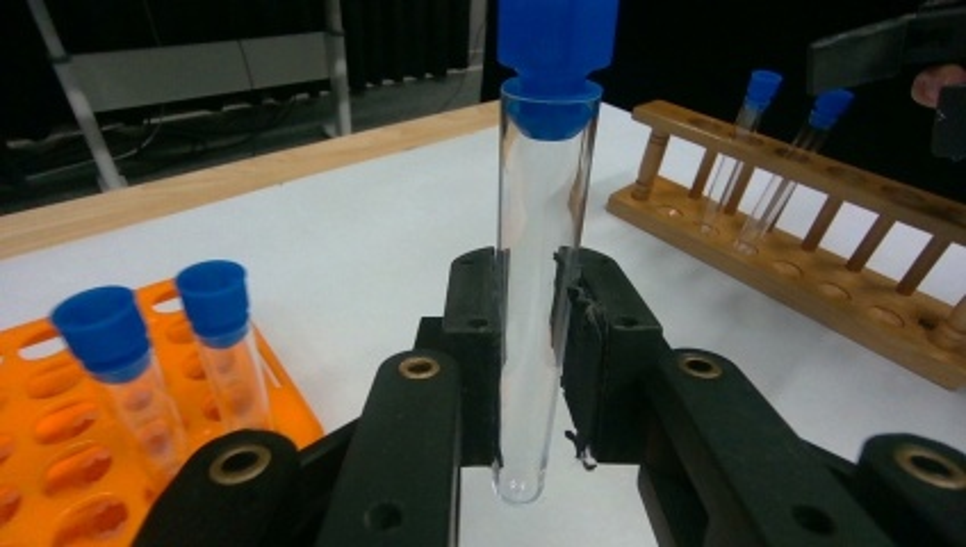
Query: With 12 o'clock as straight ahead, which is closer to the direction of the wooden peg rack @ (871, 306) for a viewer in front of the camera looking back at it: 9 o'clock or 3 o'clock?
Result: 9 o'clock
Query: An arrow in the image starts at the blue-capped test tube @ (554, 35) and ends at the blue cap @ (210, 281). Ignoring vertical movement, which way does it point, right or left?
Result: Left
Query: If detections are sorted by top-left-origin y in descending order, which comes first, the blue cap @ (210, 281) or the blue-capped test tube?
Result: The blue cap
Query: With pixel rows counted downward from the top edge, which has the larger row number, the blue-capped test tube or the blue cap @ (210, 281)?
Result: The blue cap
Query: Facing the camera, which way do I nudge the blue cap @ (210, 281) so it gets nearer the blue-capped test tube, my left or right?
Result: Left
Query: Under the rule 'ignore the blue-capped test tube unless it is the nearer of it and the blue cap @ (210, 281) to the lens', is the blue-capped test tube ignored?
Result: No
